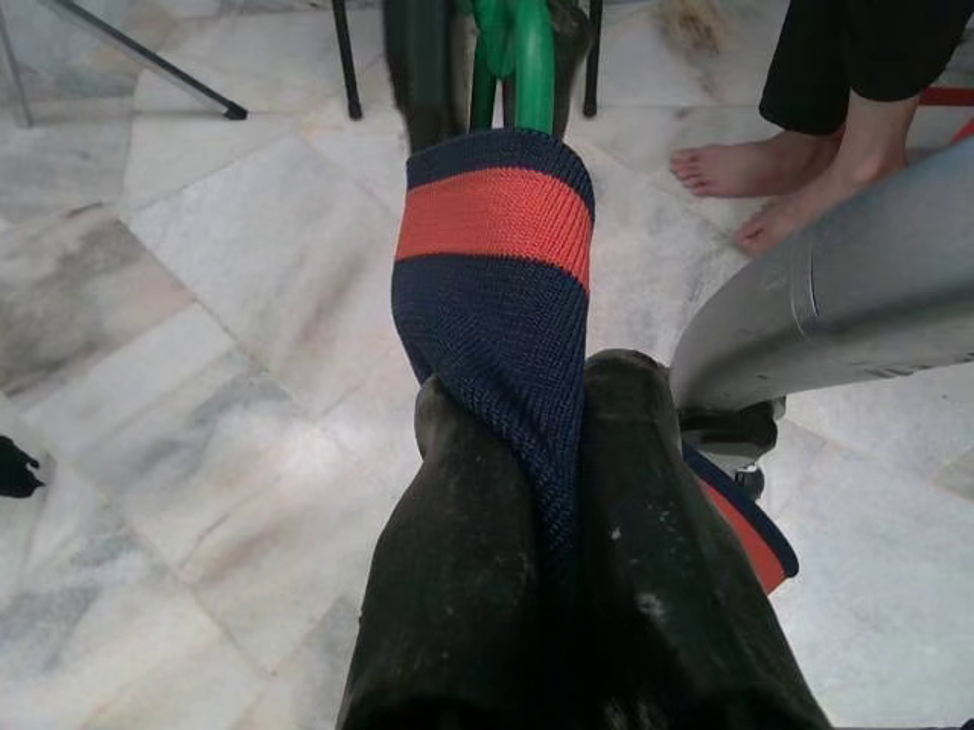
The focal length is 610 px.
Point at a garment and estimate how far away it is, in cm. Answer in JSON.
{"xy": [884, 49], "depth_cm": 62.0}
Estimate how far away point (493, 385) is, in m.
0.071
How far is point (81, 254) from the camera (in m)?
1.006
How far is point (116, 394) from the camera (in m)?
0.912
